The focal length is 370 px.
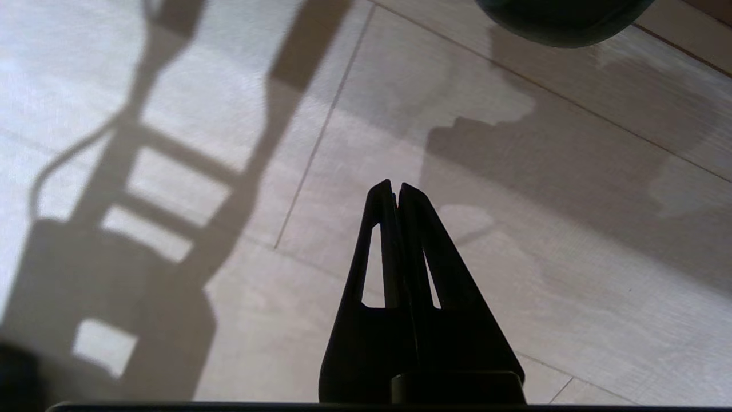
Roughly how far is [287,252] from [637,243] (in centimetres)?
25.9

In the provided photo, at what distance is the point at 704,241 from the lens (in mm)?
256

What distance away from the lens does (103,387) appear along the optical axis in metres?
0.366

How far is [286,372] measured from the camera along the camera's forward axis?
1.104ft

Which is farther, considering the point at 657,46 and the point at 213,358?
the point at 213,358

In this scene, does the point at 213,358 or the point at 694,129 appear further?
the point at 213,358

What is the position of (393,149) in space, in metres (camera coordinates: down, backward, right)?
(-0.040, -0.253, 0.017)

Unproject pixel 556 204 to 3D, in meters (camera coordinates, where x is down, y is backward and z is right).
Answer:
(-0.002, -0.256, 0.131)

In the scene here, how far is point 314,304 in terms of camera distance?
307 mm

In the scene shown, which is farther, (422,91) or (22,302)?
(22,302)

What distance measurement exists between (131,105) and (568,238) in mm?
327

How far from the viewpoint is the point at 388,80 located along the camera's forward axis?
0.237m

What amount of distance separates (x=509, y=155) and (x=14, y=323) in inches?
18.25

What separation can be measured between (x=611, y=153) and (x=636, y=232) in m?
0.064

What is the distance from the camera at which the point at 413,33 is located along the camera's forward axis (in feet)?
0.741

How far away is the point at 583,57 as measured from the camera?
0.726ft

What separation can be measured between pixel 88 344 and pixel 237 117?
0.907 feet

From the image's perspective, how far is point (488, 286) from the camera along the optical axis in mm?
285

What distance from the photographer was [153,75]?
0.819ft

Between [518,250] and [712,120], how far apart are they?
142 mm

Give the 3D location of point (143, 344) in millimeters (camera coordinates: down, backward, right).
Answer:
(127, -340, -210)
